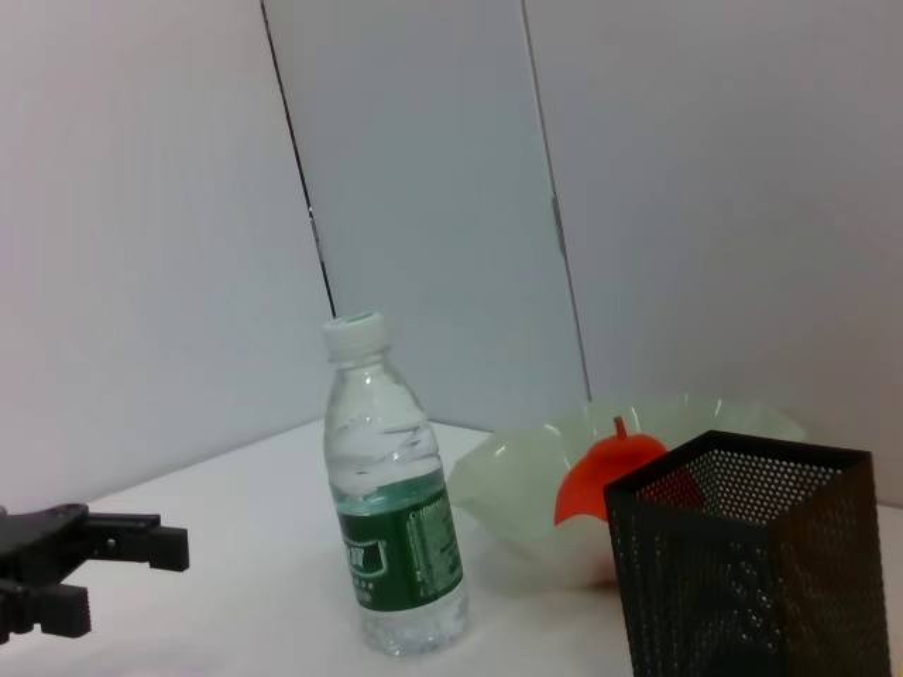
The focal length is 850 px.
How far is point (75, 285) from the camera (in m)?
0.827
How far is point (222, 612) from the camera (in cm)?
54.8
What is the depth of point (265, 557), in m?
0.621
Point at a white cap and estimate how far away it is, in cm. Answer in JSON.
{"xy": [356, 337], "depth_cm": 42.4}
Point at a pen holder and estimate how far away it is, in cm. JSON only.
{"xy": [744, 536], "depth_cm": 28.3}
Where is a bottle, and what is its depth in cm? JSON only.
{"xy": [381, 447], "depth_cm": 42.8}
